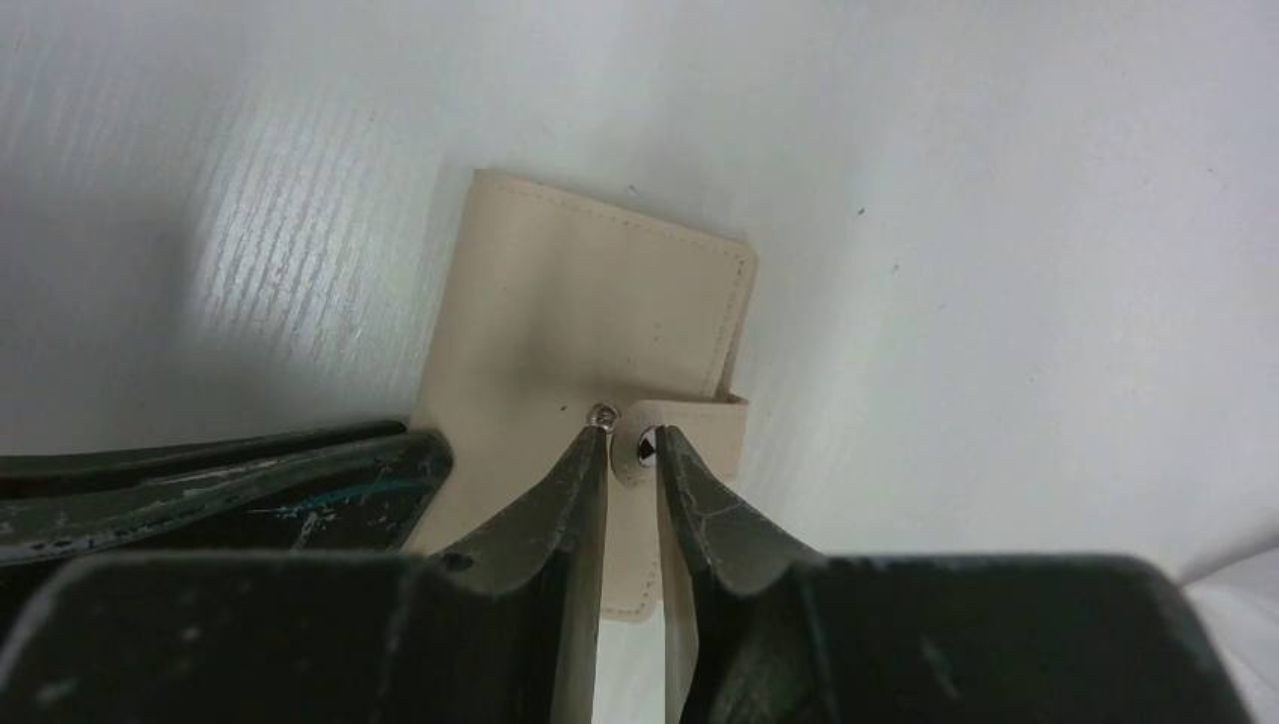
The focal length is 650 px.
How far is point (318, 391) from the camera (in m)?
0.161
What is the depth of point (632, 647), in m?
0.194
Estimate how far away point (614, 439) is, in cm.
16.5
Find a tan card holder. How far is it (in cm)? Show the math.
Pixel: (593, 309)
Endpoints: (426, 363), (739, 442)
Apparent size = √((739 − 426)² + (442 − 363)²) = 323 px
Real size ≈ 8.5 cm
Depth = focal length × real size ÷ apparent size = 650 × 8.5 ÷ 323 = 17.1 cm
